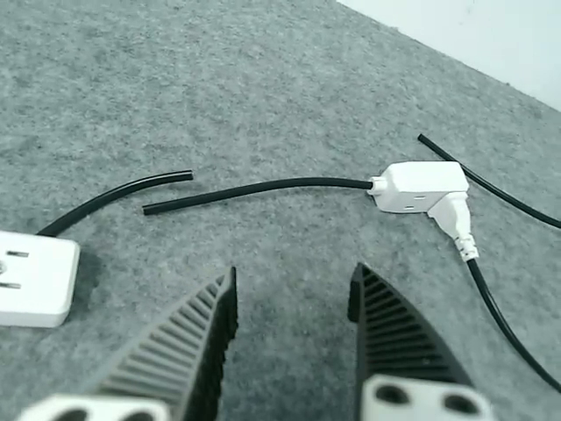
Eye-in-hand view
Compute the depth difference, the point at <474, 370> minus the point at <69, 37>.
-27mm
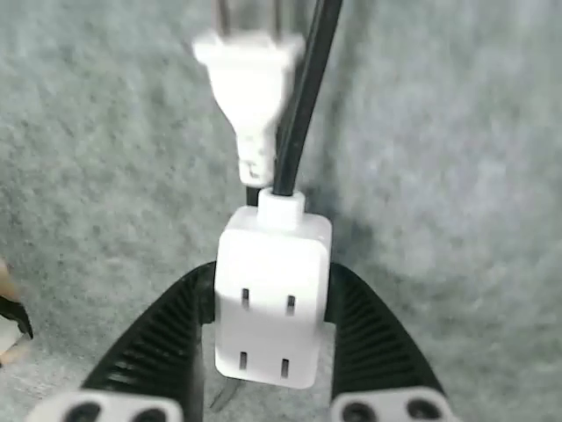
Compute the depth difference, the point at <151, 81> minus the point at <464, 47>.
24mm
